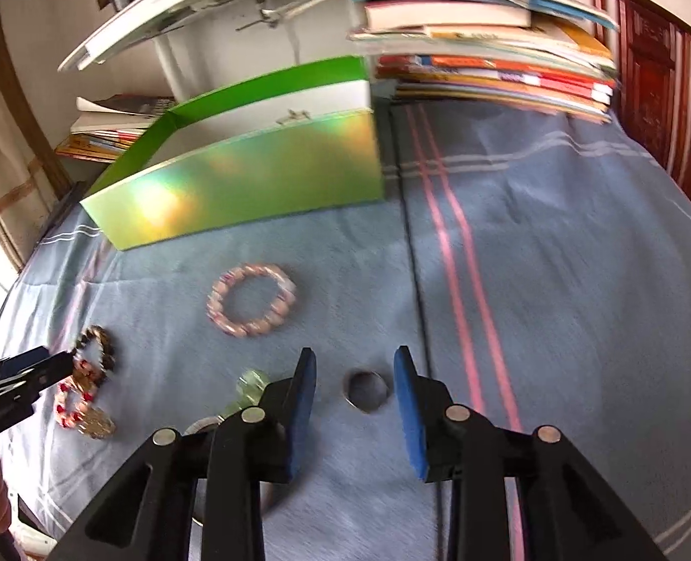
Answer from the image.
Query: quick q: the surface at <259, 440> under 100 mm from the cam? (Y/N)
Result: Y
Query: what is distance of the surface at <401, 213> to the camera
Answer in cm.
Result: Looks like 20.9 cm.
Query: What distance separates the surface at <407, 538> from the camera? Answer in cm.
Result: It's 9.1 cm away.
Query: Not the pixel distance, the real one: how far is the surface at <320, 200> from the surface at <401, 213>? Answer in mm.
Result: It comes to 59 mm.
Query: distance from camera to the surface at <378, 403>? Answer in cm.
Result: Approximately 13.4 cm.
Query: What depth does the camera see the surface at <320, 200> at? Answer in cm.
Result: Roughly 21.9 cm from the viewpoint.
